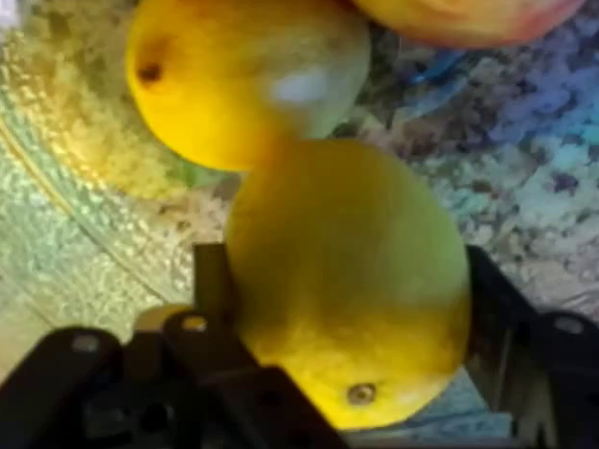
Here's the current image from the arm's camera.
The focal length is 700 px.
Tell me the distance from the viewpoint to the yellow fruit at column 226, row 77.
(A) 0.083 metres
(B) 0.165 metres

B

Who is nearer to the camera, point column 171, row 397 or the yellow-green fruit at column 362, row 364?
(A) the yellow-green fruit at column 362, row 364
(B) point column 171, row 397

B

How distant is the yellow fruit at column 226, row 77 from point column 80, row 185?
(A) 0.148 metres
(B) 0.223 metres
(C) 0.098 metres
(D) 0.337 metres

C

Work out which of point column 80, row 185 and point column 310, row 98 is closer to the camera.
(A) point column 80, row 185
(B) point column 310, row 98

B

